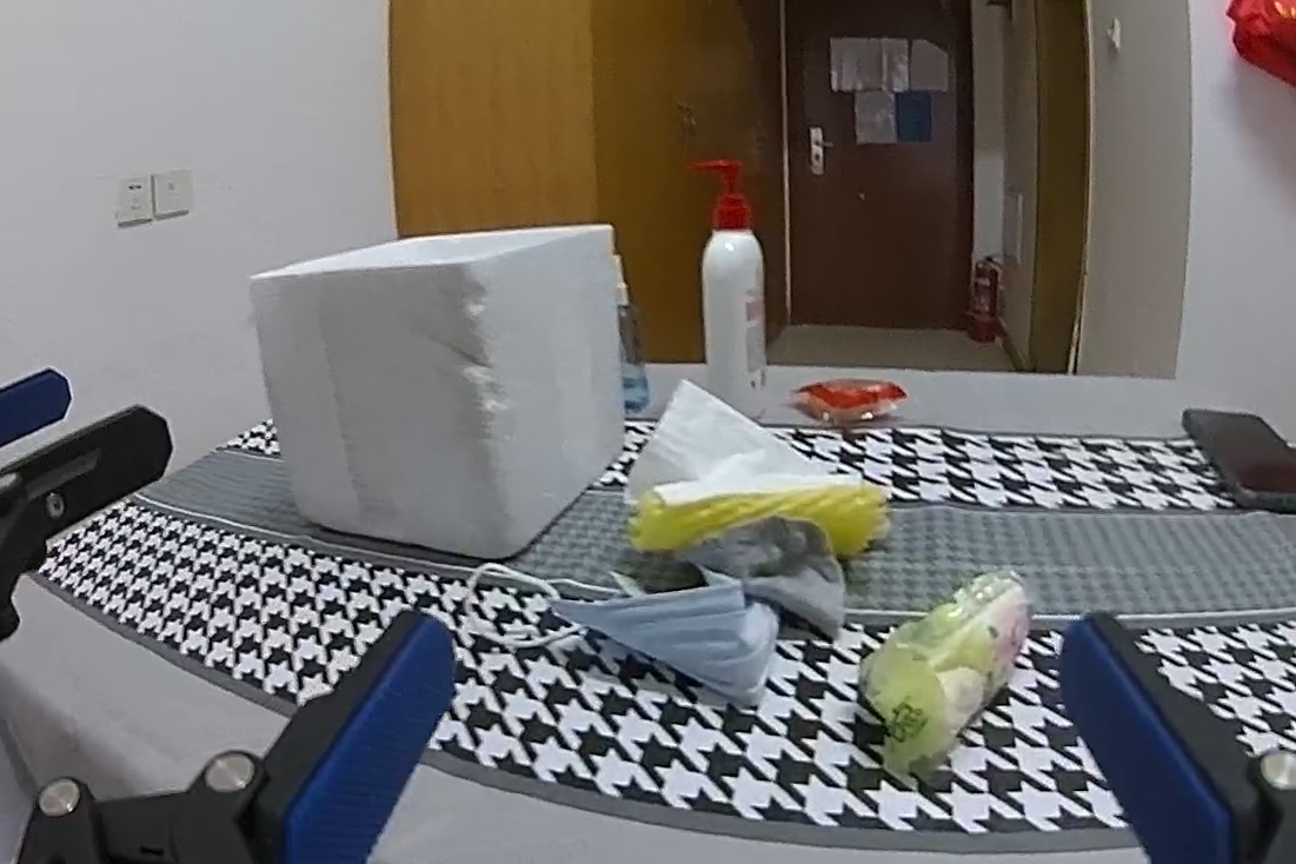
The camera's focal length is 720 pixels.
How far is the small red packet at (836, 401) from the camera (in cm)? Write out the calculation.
Real size ≈ 8.5 cm
Endpoints: (796, 401), (903, 401)
Apparent size = 903 - 796 = 107 px
Distance from the camera = focal length × real size / apparent size = 720 × 8.5 / 107 = 57.2 cm
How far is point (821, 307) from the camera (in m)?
4.071
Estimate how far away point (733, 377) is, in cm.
53.6
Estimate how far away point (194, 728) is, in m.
0.218
